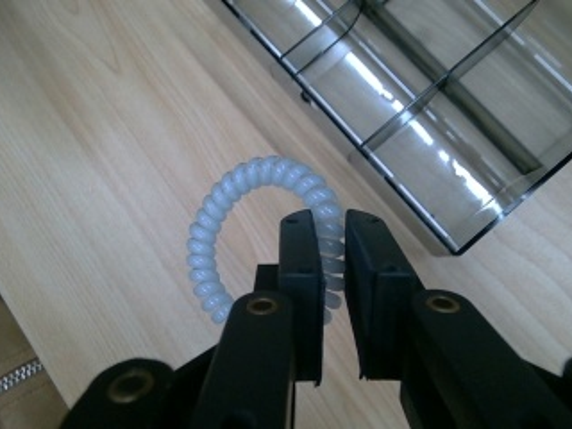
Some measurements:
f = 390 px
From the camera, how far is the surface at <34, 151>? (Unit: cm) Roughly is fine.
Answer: I'd estimate 22 cm.
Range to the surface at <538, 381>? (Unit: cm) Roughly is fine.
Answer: About 5 cm.
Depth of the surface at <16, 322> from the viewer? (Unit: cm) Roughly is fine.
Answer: 21 cm.
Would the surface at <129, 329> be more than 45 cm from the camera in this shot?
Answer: No.
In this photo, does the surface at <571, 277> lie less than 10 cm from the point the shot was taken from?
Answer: No.
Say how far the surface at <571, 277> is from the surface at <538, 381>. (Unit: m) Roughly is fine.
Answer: Somewhere around 0.17 m.
